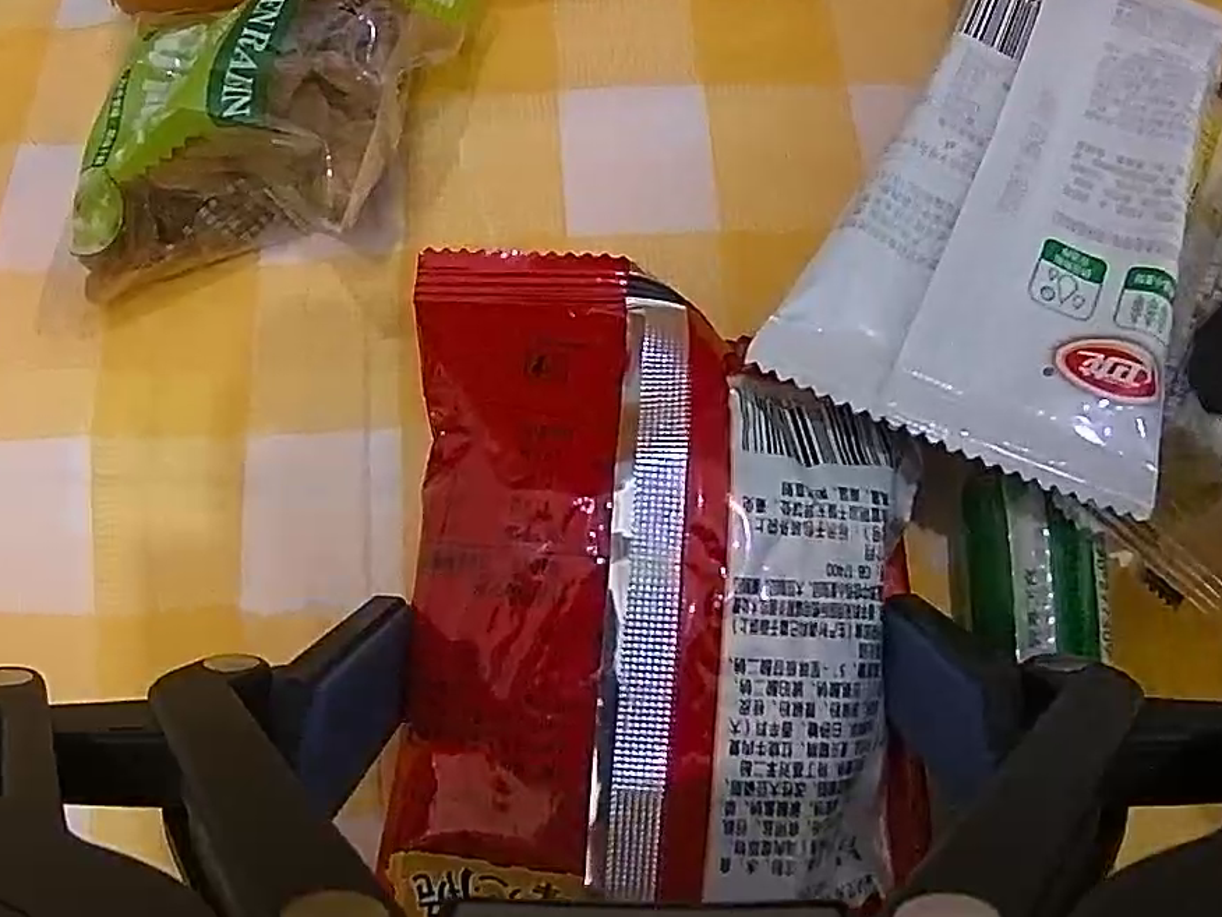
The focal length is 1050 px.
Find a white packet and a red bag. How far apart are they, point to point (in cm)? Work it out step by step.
White packet: at (1031, 352), depth ≈ 15.4 cm
Red bag: at (659, 535), depth ≈ 13.8 cm
Difference in the image plane ≈ 6.3 cm
Depth difference = 15.4 − 13.8 = 1.6 cm
Distance = √(difference in the image plane² + depth difference²) = √(6.3² + 1.6²) = 6.5 cm
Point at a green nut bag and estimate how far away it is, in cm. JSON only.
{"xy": [249, 126], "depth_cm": 15.1}
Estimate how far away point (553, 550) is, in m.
0.138
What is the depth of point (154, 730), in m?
0.086
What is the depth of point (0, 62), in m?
0.192
